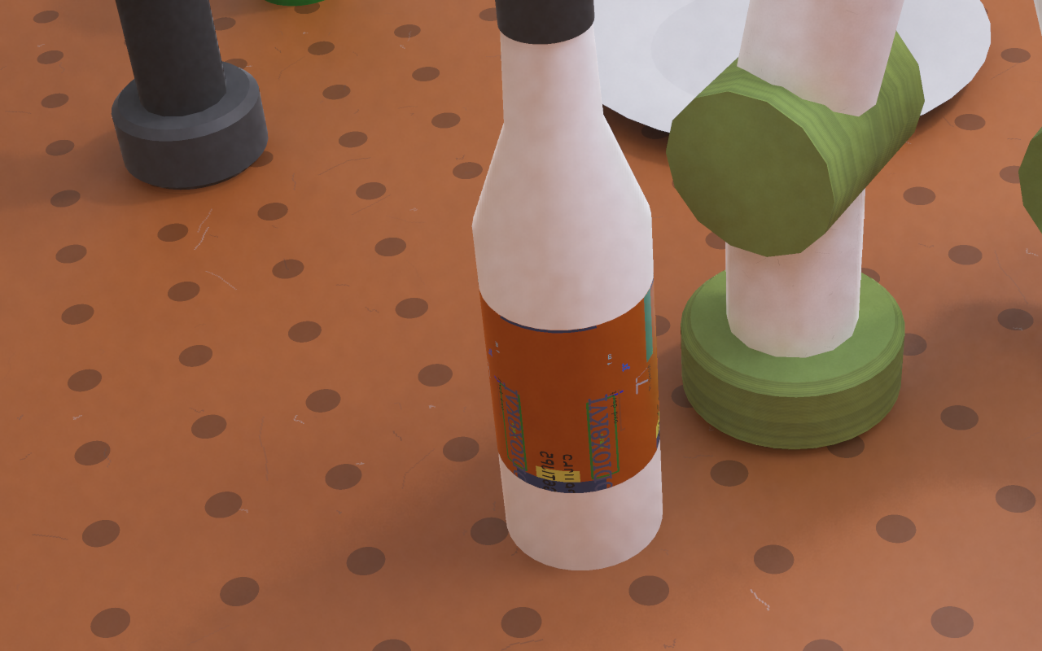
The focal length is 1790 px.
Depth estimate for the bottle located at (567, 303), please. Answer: Approximately 0.583 meters.
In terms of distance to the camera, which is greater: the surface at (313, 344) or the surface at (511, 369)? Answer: The surface at (313, 344).
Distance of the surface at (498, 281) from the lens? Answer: Approximately 0.589 meters.
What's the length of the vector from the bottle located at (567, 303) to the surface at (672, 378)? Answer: Approximately 0.168 meters.
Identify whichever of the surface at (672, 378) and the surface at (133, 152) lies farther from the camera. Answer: The surface at (133, 152).
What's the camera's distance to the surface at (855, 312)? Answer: Approximately 0.698 meters.
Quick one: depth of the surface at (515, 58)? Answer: Approximately 0.547 meters.
